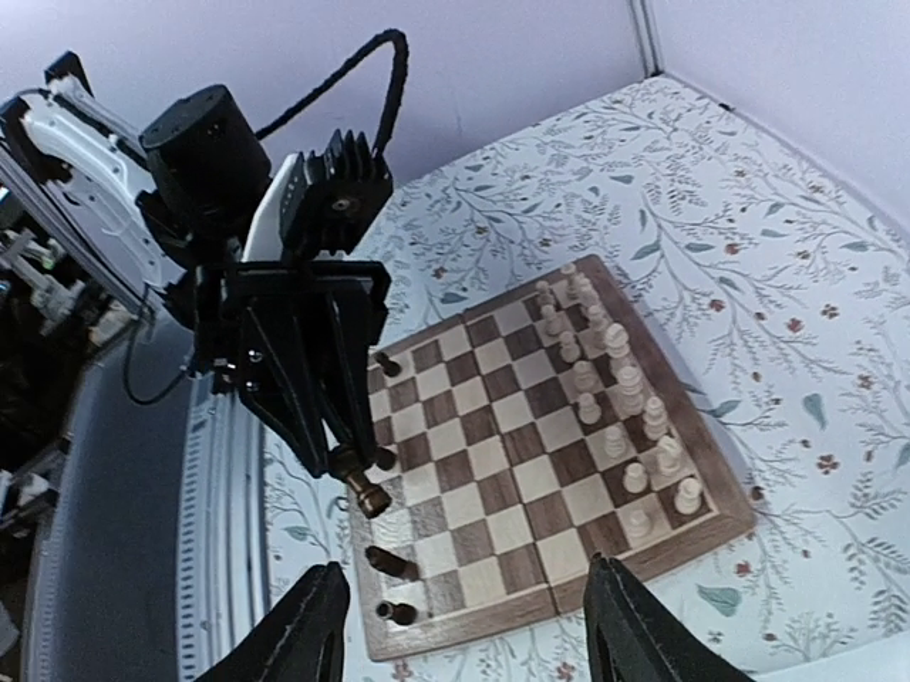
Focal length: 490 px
[request] I'm aiming for the board near <506, 490>: left or right from here?
[reply] Right.
[request] I'm aiming for the small pawn near <589, 411>: left or right from here?
[reply] Right.
[request] I need the approach-axis distance from the fingertips to the small pawn near <589, 411>.
[reply] About 224 mm.
